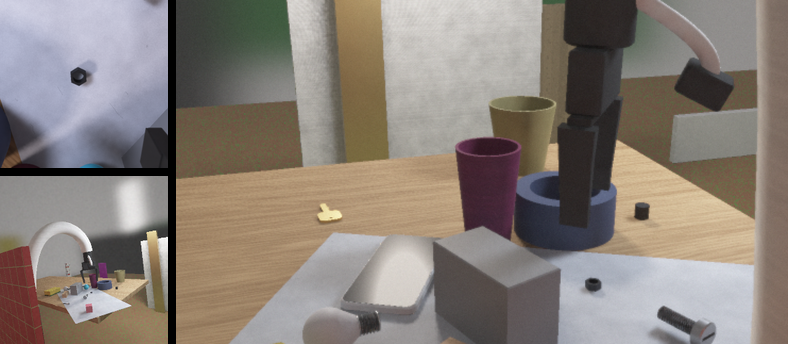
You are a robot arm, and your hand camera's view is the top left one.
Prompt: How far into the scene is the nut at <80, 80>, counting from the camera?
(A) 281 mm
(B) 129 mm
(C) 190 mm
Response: C

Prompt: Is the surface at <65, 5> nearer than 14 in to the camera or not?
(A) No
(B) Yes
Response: B

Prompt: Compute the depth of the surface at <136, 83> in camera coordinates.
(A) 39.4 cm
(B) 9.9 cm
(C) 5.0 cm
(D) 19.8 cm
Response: D

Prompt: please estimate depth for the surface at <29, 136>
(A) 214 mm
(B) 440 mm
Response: A

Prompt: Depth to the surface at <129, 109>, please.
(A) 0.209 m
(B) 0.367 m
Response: A

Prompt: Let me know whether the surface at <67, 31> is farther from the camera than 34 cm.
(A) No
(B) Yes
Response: A

